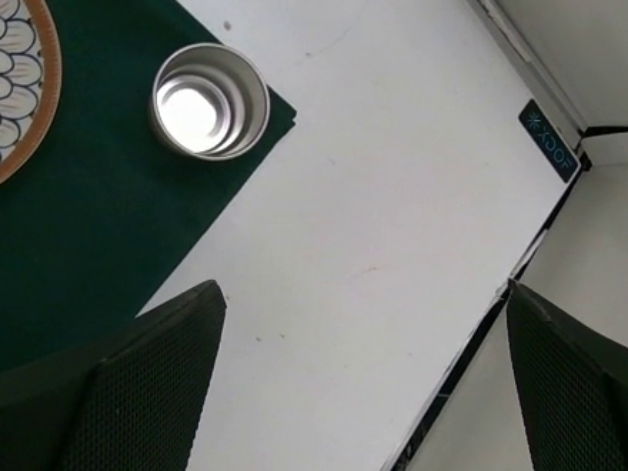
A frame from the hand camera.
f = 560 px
How far must you still advance to be level with the metal cup?
Answer:
29.1 cm.
Determine how far the end effector tips are from the dark green cloth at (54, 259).
Answer:
34.6 cm.
Am I to the right of the metal cup, meaning I should slide left?
Answer:
Yep.
